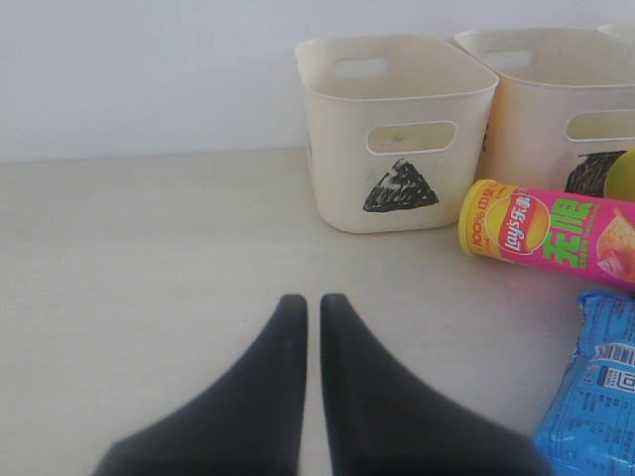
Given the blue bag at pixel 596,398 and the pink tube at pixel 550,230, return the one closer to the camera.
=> blue bag
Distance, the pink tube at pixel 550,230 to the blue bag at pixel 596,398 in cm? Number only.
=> 12.6
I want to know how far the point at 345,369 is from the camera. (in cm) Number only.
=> 8.0
